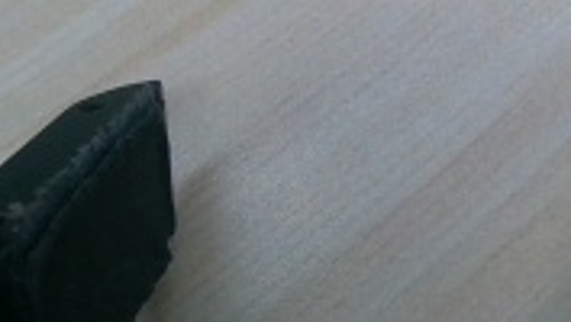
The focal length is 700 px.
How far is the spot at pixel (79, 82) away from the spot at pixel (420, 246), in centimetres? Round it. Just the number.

6

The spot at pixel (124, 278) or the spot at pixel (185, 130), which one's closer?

spot at pixel (124, 278)

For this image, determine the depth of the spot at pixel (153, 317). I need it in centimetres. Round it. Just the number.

11

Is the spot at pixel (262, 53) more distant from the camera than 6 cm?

yep

